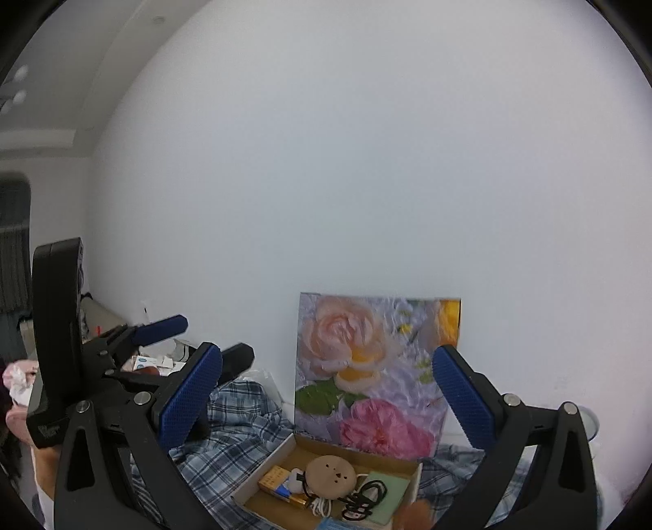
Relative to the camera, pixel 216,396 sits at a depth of 452 mm.
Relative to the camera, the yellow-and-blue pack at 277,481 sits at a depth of 289 mm.
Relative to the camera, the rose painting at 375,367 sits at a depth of 397 mm.
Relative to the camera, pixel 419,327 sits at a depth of 369 mm.
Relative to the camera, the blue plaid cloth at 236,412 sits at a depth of 456 mm.
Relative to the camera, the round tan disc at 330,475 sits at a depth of 287 mm.
